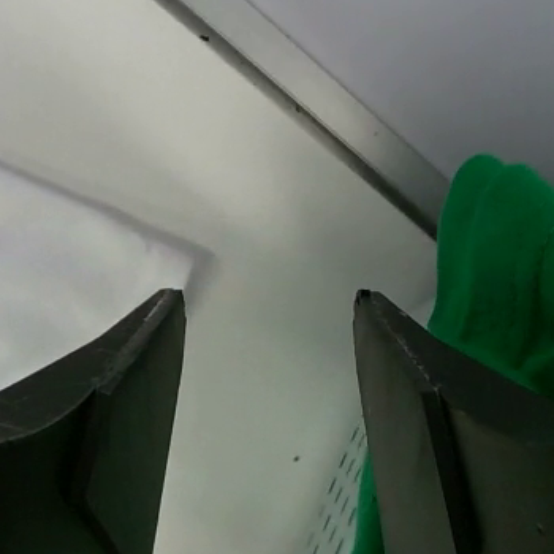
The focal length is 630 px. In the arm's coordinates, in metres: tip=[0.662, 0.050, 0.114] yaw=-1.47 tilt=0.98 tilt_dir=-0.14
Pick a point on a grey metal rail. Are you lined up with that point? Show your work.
Grey metal rail: at (227, 15)
Spot straight below the gripper: (184, 289)
Offset right in the picture ≈ 0.018 m
Offset up in the picture ≈ 0.115 m
Picture right, in the arm's axes = (cos(yaw), sin(yaw)) = (cos(-1.47), sin(-1.47)) = (0.101, -0.995)
Picture up, in the arm's axes = (-sin(yaw), cos(yaw)) = (0.995, 0.101)
Move = offset right × picture right + offset up × picture up = 0.018 × (0.101, -0.995) + 0.115 × (0.995, 0.101) = (0.116, -0.006) m
Goal = tip + move = (0.662, 0.050) + (0.116, -0.006) = (0.778, 0.044) m
Distance to move = √(0.116² + (-0.006)²) = 0.116 m
Lined up (within 0.02 m)? 0.116 ≥ 0.02, so no
